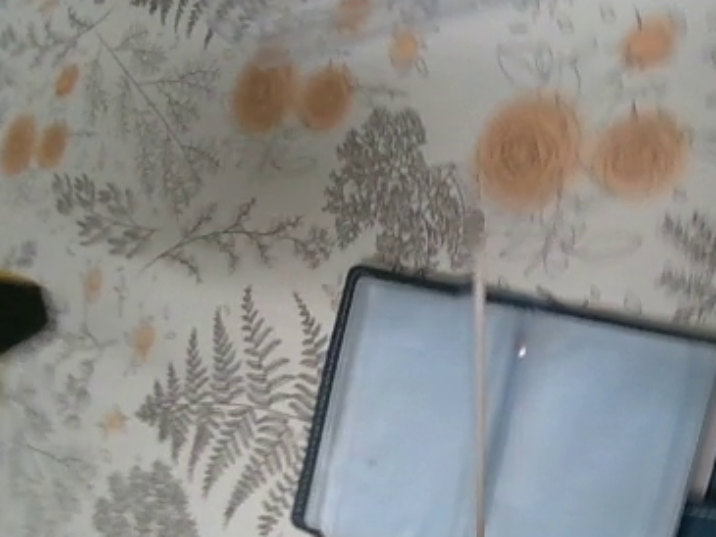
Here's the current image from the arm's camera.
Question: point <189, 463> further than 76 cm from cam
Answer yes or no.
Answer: No.

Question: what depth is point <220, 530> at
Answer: About 32.3 cm.

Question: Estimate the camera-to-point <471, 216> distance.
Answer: About 27.6 cm.

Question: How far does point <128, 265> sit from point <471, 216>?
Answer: About 20.4 cm.

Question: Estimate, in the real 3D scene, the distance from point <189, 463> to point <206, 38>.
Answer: About 20.9 cm.

